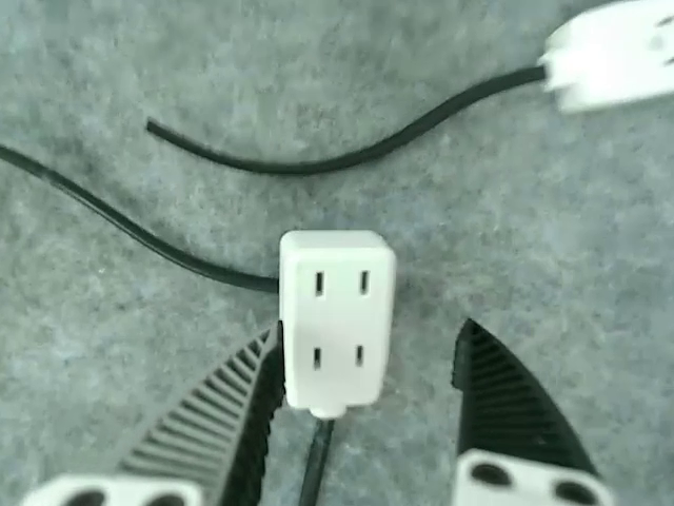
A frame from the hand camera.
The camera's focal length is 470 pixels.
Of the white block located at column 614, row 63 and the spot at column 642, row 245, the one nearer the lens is the white block located at column 614, row 63.
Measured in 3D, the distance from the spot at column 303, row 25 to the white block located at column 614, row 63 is 0.10 m.
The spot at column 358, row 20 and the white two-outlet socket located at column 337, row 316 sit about 0.09 m from each other.
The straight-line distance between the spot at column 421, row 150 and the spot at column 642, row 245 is 0.09 m.
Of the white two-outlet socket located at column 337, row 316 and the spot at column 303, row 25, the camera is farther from the spot at column 303, row 25.
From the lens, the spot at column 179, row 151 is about 0.14 m away.
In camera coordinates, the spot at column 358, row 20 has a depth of 0.15 m.
